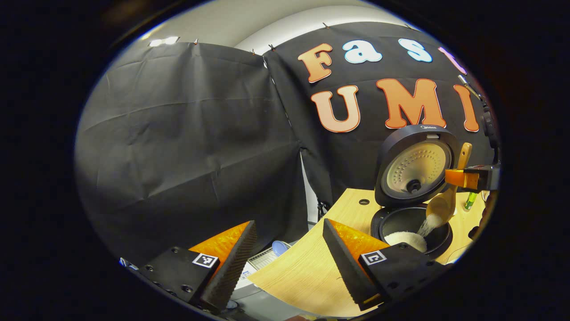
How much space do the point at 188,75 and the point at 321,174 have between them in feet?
3.819

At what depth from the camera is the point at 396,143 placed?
0.203 m

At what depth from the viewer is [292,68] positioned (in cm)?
85.2

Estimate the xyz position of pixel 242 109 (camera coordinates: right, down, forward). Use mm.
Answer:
(-237, -328, 711)

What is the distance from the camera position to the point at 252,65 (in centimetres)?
81.1

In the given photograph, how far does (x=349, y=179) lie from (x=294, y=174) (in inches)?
16.55

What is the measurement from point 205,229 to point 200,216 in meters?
0.088

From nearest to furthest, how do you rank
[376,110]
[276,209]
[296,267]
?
[296,267], [376,110], [276,209]

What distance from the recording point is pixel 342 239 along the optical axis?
0.312 feet

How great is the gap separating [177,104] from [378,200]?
32.13 inches

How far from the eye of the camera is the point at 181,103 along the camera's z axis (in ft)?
1.455

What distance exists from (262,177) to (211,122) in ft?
1.433

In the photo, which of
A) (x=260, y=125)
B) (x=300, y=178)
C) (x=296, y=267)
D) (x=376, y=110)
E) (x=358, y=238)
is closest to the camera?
(x=358, y=238)

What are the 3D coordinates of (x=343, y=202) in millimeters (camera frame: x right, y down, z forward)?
(316, 248, 699)

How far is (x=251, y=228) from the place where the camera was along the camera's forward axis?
12.7 cm

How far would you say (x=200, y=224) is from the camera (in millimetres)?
499

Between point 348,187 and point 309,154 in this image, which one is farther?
point 309,154

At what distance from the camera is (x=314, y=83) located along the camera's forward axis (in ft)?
2.608

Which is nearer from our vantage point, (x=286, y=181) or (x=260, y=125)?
(x=260, y=125)

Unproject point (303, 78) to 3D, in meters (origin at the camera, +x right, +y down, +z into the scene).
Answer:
(0.134, -0.671, 0.835)

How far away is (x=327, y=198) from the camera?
1.167 m

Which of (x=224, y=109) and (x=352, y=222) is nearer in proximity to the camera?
(x=352, y=222)

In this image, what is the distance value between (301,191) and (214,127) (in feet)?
2.984
